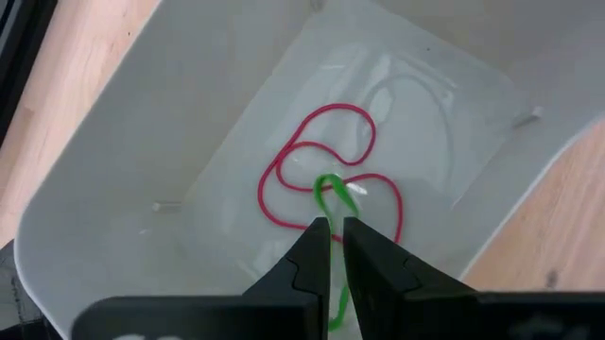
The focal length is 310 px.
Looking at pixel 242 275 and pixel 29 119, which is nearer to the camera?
pixel 242 275

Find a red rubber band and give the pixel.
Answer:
(283,175)

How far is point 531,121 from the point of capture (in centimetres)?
14.3

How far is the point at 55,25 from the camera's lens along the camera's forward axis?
8.74 inches

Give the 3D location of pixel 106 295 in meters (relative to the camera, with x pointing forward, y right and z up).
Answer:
(0.119, -0.078, -0.048)

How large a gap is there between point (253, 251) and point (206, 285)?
0.031 meters

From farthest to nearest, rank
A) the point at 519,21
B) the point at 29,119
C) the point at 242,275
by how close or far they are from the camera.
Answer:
the point at 29,119, the point at 242,275, the point at 519,21

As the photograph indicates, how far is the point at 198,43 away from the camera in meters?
0.128

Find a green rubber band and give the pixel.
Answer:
(325, 189)

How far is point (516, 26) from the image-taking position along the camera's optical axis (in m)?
0.124

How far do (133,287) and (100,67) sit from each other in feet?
0.527

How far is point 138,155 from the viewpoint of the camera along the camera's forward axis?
0.136m

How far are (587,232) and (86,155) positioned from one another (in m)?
0.213

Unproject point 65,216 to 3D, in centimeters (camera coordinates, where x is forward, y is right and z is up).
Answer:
(11.8, -9.3, -1.7)

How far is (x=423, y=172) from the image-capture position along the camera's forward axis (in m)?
0.154

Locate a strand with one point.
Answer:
(341, 310)

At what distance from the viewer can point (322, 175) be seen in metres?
0.166

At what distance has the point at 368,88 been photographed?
165mm

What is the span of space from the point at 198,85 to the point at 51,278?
95 millimetres

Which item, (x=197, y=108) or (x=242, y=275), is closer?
(x=197, y=108)
